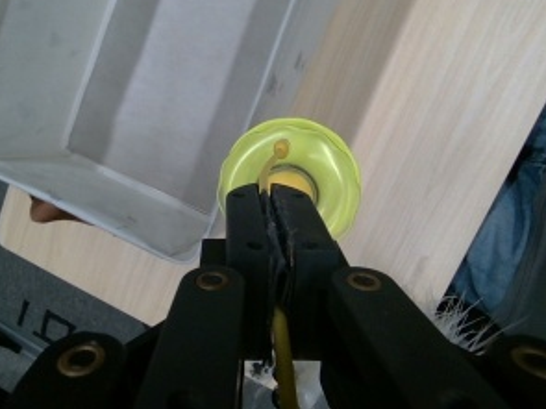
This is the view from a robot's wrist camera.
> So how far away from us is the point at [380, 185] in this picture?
Somewhere near 49.7 centimeters.
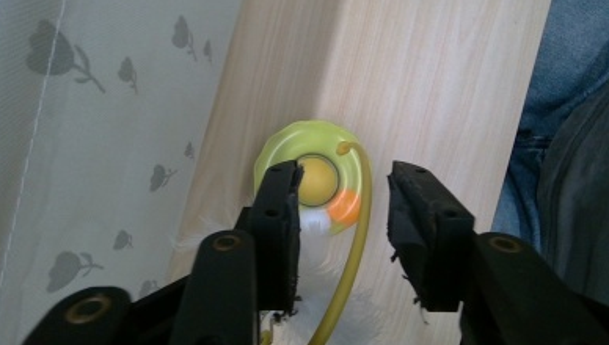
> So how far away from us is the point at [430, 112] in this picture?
Somewhere near 28.8 centimeters.
